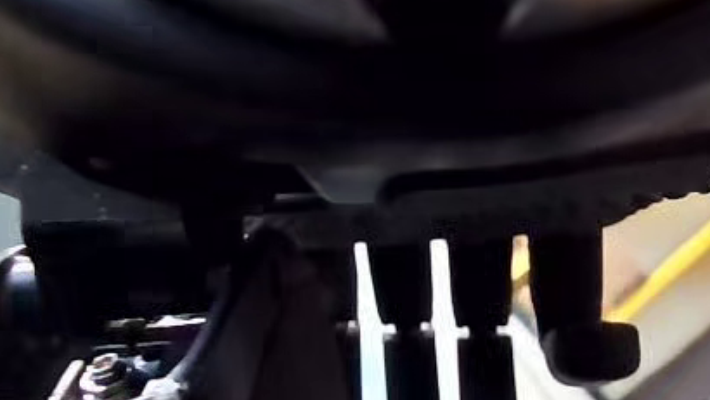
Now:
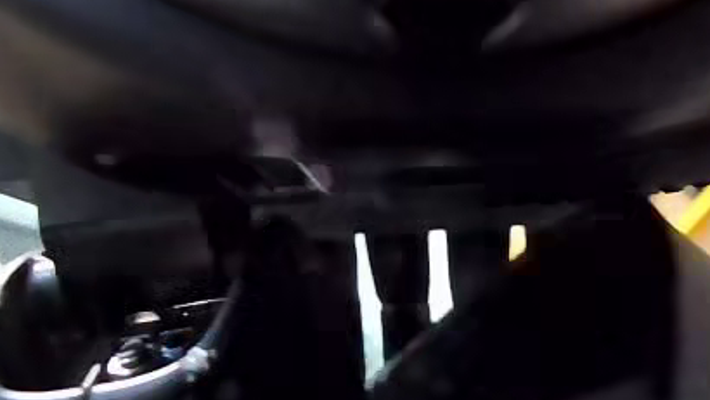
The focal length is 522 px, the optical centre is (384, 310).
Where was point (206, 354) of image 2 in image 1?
moved
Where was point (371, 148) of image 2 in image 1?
on the gripper
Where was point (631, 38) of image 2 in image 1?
on the gripper
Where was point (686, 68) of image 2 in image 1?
on the gripper
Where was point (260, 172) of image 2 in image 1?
on the gripper
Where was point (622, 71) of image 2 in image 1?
on the gripper
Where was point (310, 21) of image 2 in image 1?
on the gripper
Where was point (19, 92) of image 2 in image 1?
on the gripper
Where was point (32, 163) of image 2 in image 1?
on the gripper
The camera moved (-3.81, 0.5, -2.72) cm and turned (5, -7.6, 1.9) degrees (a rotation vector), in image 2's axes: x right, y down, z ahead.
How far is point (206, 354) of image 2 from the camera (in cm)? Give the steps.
In image 1: it moved, so can't triangulate
Depth ≈ 5.5 cm
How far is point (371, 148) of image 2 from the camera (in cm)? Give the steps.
In image 1: it moves with the camera, so can't triangulate
Depth ≈ 5.8 cm
